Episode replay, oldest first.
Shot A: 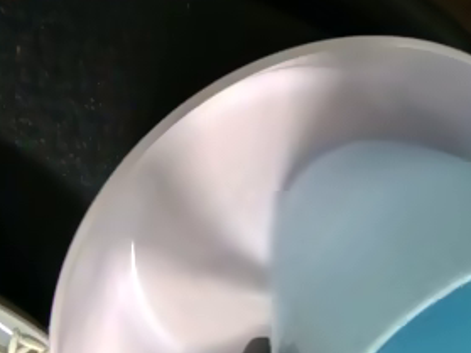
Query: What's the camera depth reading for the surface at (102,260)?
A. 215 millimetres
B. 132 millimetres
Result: B
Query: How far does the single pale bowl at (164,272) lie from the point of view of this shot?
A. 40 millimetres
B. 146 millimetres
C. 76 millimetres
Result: B
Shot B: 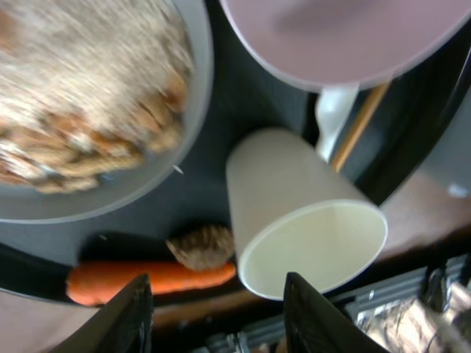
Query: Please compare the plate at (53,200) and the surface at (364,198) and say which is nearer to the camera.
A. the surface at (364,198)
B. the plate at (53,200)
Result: A
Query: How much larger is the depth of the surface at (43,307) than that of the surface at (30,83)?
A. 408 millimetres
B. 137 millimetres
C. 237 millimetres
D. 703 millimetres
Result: B
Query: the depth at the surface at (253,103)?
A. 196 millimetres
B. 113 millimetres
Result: A
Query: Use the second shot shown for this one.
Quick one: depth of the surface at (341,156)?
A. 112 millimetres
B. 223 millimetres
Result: B
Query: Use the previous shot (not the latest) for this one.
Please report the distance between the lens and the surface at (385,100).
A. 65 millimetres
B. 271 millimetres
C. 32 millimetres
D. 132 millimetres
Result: D
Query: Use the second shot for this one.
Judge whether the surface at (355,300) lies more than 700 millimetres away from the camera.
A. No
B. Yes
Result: A
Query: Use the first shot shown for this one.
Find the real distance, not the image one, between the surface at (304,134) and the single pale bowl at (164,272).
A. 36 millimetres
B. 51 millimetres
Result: B
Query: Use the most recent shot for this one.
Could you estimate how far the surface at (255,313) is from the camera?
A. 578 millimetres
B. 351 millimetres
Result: B
